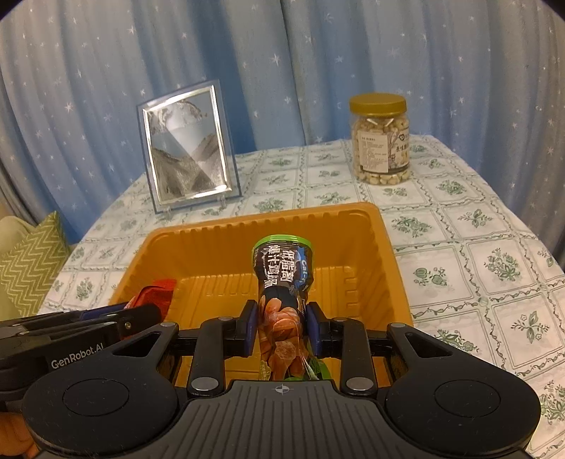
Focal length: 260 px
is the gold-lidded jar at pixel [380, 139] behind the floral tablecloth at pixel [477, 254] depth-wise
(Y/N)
Y
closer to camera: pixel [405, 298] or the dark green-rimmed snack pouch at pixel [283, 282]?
the dark green-rimmed snack pouch at pixel [283, 282]
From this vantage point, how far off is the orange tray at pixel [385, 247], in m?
around 0.212 meters
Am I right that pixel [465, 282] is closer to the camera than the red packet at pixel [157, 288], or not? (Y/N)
N
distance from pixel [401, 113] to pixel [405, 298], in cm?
around 30.5 centimeters
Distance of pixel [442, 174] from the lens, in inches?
around 15.4 inches
